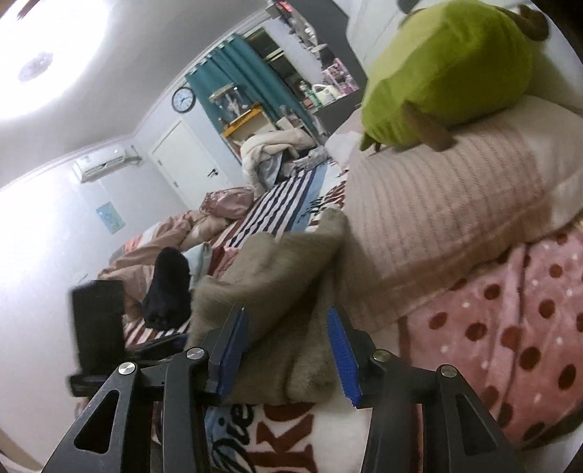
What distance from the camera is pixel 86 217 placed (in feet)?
6.654

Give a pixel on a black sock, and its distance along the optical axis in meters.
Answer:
[167, 290], 0.561 meters

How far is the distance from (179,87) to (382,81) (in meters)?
3.717

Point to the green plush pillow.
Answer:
(450,68)

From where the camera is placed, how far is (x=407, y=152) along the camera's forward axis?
0.957 ft

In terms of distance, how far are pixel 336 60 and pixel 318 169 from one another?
1.392 meters

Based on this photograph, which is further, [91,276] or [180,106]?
[180,106]

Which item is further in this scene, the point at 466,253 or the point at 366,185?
the point at 366,185

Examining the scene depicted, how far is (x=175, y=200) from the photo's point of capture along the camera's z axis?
3.572 metres

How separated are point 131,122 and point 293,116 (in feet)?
8.585

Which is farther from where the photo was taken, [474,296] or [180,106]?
[180,106]

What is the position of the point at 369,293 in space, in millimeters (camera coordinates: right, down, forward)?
(79, 57, 223)

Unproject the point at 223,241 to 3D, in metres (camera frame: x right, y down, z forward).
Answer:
(-0.319, 0.022, 1.072)

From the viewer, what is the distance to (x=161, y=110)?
9.664 feet

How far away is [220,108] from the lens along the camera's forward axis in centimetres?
272.4

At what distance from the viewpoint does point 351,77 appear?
1.233m

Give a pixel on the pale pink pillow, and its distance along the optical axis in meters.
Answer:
[442, 221], 0.180 meters

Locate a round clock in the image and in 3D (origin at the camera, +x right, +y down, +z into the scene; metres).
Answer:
[183, 100], at (-1.594, -2.095, 2.841)

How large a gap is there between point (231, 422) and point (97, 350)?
173 mm

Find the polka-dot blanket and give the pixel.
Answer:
[519,328]

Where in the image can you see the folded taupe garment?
[274, 297]

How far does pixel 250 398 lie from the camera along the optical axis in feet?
0.631

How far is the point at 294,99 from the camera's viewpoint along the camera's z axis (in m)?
2.626
